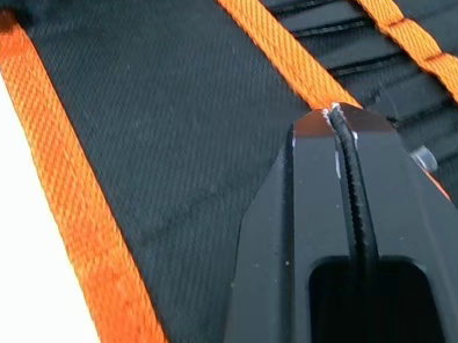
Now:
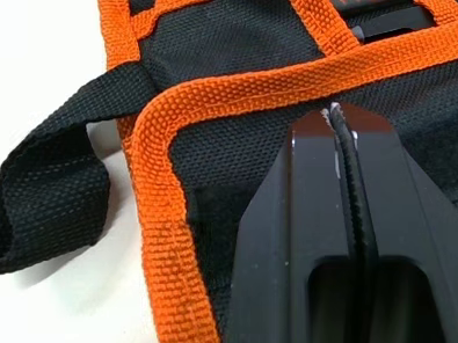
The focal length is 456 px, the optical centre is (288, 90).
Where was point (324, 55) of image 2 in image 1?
hidden
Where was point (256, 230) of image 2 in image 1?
on the gripper
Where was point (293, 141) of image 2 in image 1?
on the gripper
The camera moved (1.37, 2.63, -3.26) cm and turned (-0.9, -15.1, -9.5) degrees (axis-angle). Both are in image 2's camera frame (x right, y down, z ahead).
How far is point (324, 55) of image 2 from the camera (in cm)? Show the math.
Same point in image 1: hidden, so can't triangulate
Estimated depth: about 12.8 cm
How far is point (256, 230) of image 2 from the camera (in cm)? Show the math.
Same point in image 1: it moves with the camera, so can't triangulate
Estimated depth: about 6.4 cm
